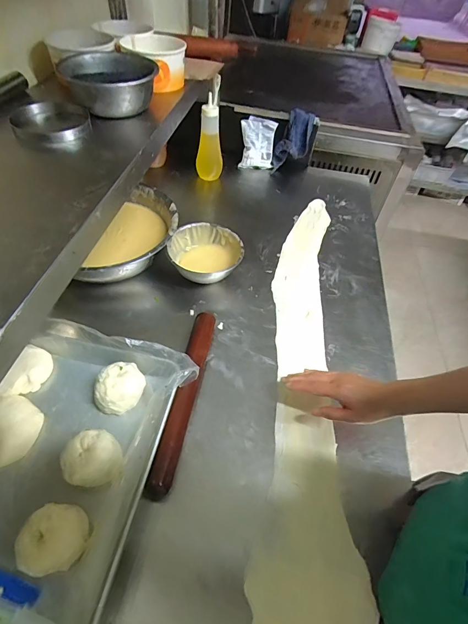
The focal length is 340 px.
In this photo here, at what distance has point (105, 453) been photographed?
1.550 feet

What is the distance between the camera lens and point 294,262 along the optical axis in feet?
2.70

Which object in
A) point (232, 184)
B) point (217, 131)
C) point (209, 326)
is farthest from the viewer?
point (232, 184)

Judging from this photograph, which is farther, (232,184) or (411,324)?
(411,324)

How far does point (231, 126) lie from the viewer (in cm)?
108.1

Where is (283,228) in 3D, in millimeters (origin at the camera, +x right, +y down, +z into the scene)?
(136, -230, 939)

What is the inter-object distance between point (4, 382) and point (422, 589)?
0.59 meters

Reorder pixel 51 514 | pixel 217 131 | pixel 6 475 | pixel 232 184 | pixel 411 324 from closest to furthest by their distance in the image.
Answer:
pixel 51 514 → pixel 6 475 → pixel 217 131 → pixel 232 184 → pixel 411 324

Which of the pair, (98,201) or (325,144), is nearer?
(98,201)

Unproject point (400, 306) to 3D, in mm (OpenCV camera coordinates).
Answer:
(902, -28, 1851)

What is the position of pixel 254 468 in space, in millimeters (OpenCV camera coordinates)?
(32, 240, 523)

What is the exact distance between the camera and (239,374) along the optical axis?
24.38 inches

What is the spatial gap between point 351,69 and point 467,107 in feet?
3.11

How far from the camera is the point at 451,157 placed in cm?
226.7

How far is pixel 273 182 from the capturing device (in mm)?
1090

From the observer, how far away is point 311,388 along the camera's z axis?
51.4 cm

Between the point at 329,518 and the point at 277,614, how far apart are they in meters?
0.13

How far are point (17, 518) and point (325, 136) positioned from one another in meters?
1.26

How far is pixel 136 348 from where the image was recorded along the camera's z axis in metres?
0.57

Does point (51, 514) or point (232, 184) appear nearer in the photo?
point (51, 514)

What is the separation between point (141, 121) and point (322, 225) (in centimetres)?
52.7

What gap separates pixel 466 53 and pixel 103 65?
2181 millimetres

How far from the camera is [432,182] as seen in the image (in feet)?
7.85
